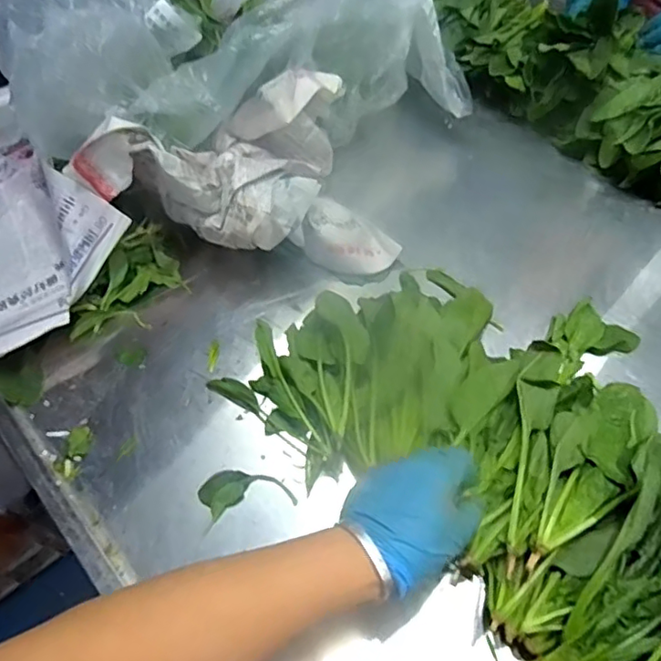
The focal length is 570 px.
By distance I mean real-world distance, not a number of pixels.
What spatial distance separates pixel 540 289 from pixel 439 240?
0.453 feet

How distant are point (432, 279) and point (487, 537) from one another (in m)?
0.293

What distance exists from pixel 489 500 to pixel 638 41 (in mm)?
629

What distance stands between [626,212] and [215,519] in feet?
1.968

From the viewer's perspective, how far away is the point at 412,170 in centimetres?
91.7

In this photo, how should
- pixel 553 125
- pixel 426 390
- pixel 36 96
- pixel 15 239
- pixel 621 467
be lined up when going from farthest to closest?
pixel 553 125 > pixel 15 239 > pixel 36 96 > pixel 426 390 > pixel 621 467

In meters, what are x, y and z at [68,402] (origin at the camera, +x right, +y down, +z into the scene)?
(-0.271, 0.074, 0.593)

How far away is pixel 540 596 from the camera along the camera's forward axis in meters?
0.460

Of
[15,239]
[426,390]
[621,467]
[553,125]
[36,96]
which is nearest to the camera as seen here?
[621,467]

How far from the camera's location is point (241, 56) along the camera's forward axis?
24.29 inches

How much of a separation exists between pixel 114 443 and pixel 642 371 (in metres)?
0.539

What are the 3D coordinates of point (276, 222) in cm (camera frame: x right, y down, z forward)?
(-5.7, -11.5, 60.2)

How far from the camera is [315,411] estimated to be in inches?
21.63

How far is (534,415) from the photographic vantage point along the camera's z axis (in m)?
0.508

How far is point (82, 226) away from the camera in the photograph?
0.613m

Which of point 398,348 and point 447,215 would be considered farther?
point 447,215

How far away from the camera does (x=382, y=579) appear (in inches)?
15.07

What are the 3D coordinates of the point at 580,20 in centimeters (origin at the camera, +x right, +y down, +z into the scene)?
(31.8, -39.5, 71.6)

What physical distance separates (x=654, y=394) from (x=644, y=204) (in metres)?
0.267

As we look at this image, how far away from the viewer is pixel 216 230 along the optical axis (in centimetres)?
61.4

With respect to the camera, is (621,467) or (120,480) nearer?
(621,467)

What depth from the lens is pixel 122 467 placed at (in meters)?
0.559

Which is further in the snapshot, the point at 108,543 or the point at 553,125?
the point at 553,125
